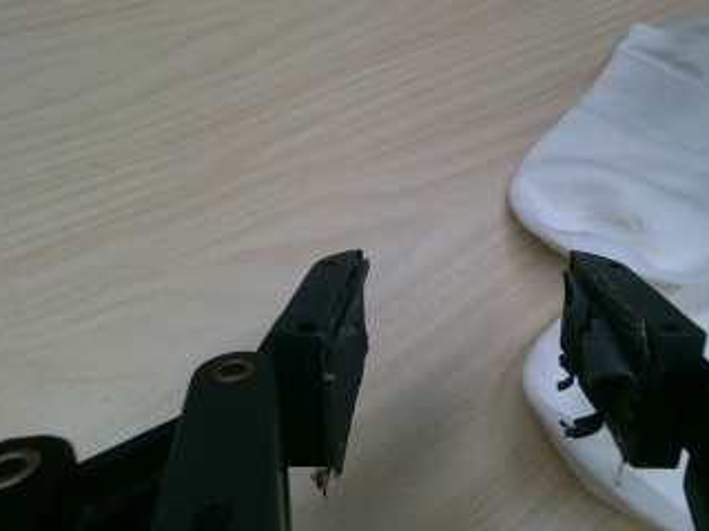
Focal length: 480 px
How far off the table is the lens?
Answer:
132 mm
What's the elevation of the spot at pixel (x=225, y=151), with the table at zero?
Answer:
0 mm
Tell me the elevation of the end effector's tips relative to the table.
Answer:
34 mm
